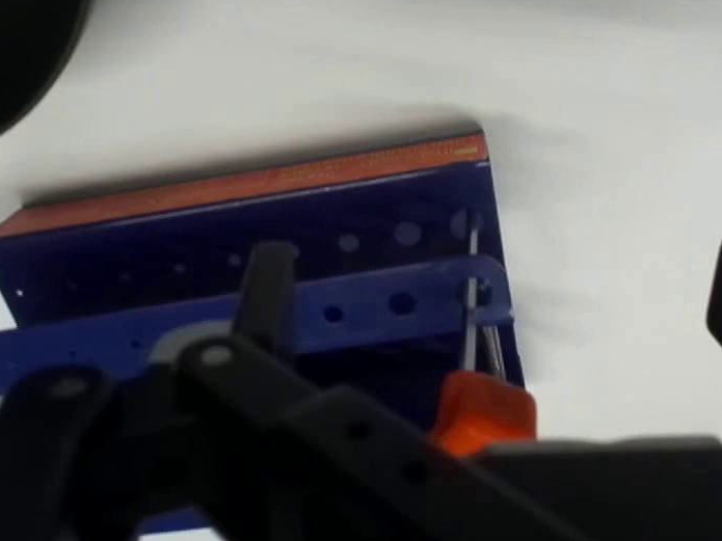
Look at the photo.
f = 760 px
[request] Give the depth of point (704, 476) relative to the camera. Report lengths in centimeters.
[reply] I'd estimate 8.6 centimeters.
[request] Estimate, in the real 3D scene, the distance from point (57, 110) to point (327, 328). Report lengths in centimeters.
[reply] Around 15.5 centimeters, point to point.
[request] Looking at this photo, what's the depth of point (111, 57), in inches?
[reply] 12.0 inches from the camera.
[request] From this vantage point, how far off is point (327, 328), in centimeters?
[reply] Approximately 25.4 centimeters.
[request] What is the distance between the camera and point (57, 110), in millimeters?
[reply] Close to 318 millimeters.
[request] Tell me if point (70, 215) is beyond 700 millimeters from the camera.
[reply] No
